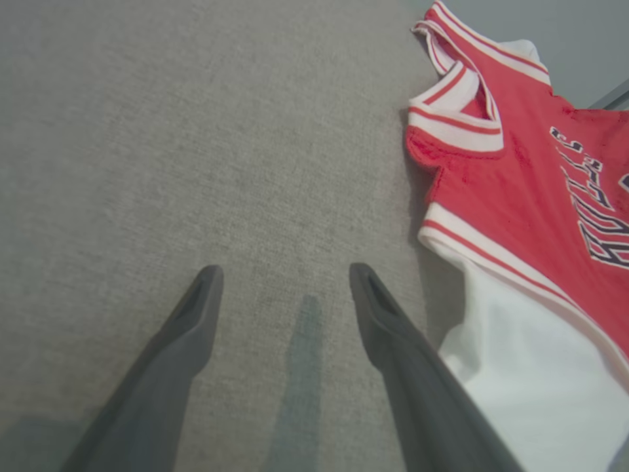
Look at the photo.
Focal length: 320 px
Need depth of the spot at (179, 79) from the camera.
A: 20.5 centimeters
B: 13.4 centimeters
B
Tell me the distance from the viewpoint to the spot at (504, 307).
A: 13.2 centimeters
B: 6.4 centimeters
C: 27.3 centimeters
A
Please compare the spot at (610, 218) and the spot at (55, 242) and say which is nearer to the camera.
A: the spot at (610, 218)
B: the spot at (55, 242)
B
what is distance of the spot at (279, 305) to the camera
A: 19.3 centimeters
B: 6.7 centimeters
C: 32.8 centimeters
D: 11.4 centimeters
D
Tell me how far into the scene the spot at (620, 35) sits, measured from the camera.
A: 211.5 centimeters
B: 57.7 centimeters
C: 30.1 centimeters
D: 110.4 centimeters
B
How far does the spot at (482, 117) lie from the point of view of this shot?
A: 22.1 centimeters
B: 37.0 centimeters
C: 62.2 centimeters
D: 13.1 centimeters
A
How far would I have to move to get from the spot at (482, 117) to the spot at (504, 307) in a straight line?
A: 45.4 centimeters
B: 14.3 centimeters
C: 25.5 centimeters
B
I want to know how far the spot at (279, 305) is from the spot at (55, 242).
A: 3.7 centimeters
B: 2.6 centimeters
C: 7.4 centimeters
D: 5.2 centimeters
C
